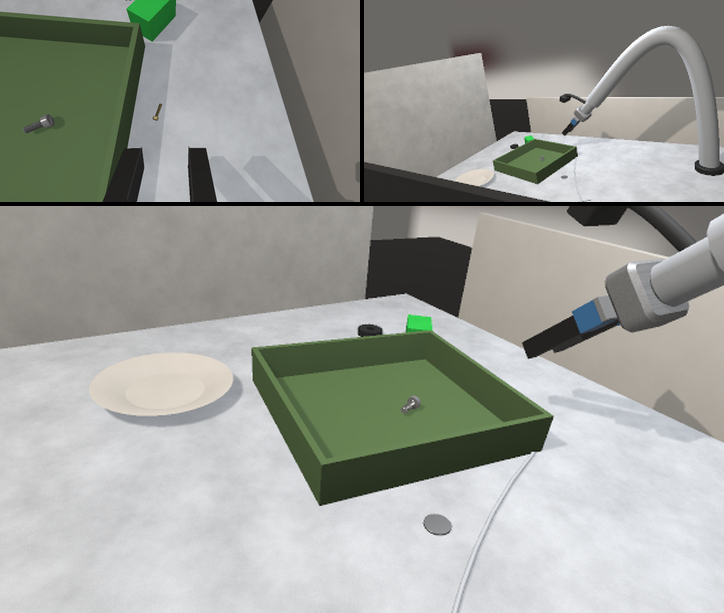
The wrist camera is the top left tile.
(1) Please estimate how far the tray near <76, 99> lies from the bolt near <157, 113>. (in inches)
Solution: approx. 4.1 inches
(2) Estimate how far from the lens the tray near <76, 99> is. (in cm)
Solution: approx. 22.8 centimetres
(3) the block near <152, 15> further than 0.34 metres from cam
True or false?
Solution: false
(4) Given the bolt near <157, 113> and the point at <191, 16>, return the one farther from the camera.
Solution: the point at <191, 16>
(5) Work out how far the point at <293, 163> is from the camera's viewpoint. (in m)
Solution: approx. 0.211 metres
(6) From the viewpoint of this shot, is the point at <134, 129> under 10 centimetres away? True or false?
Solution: false
